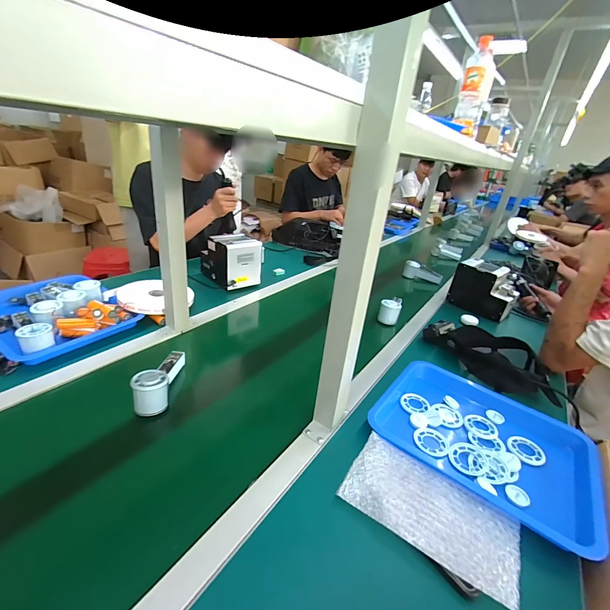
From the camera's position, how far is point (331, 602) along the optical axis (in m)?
0.37

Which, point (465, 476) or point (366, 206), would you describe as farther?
point (465, 476)

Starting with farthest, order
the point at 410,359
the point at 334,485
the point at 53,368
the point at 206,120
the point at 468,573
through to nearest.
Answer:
the point at 206,120 > the point at 410,359 > the point at 53,368 > the point at 334,485 > the point at 468,573

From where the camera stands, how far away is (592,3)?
1.27m

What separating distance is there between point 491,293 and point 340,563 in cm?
87.7

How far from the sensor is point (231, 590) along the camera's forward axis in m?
0.35

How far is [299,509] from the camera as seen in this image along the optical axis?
1.419 feet

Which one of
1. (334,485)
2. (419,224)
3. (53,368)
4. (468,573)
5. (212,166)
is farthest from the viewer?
(419,224)

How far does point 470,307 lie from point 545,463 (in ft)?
1.88

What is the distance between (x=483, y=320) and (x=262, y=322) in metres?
0.69

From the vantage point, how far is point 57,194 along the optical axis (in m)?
2.23

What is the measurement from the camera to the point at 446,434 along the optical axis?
0.56 meters

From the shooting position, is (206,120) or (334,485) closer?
(334,485)

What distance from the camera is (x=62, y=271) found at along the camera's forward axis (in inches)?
86.98

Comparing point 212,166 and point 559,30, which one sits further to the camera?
point 559,30

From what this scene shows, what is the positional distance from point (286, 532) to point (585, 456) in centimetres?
49.2

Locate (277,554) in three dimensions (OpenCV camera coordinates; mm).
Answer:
(-33, 303, 390)

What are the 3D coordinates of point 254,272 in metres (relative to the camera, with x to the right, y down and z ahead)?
(-0.161, -0.102, 1.022)

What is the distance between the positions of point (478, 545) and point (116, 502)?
0.48m

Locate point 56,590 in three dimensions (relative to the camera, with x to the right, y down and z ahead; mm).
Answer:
(-292, 336, 379)

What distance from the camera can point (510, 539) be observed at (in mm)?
407

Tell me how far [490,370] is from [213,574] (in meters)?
0.66

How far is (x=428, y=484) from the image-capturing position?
45.8cm
